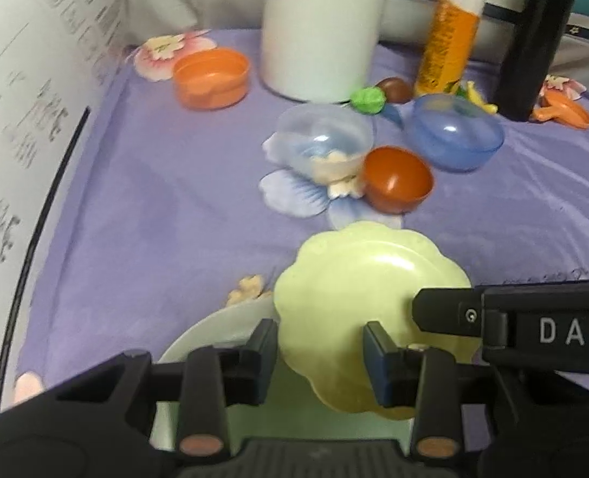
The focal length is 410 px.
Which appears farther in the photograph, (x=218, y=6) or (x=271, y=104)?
(x=218, y=6)

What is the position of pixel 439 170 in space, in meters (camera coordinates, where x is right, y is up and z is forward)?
(0.151, 0.071, 0.395)

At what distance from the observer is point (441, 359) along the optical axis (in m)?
0.095

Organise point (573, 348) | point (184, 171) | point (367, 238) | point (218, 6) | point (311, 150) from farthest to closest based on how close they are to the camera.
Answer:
point (218, 6), point (311, 150), point (184, 171), point (367, 238), point (573, 348)

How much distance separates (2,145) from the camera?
11.01 inches

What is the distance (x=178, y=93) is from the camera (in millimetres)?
424

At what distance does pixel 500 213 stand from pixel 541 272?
75mm

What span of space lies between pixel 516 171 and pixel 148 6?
1.835 feet

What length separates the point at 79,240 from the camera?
30.6cm

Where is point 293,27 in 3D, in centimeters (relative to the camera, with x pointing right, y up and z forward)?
(-0.4, 22.7, 39.1)

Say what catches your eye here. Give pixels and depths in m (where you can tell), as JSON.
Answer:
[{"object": "blue bowl", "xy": [458, 137]}, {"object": "white plate", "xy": [206, 334], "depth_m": 0.249}, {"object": "clear bowl", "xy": [325, 139]}, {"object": "black flask", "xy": [534, 42], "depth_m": 0.394}, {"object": "orange-red bowl", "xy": [399, 177], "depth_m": 0.355}, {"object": "orange bottle", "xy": [458, 15], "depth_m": 0.365}]

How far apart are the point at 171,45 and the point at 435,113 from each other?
37.3cm

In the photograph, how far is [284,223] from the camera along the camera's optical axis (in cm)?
33.5

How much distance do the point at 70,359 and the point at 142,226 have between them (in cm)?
12.6

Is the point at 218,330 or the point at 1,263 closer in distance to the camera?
the point at 218,330

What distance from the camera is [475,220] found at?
353 mm

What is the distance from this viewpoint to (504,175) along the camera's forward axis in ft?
1.310

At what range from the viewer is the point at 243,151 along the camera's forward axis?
391 mm
